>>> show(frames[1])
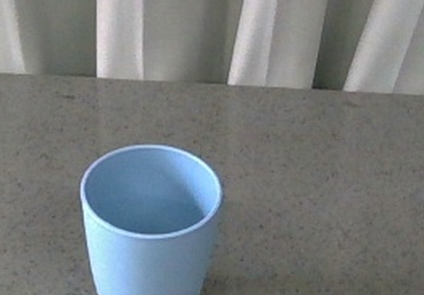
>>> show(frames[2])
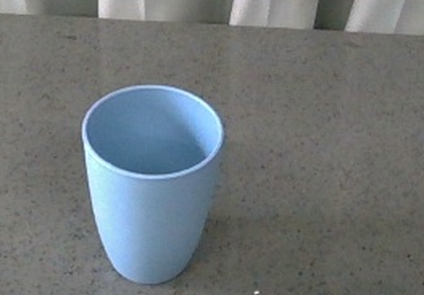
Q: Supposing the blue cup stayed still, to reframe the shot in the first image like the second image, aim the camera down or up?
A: down
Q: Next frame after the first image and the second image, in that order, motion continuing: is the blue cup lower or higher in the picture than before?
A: higher
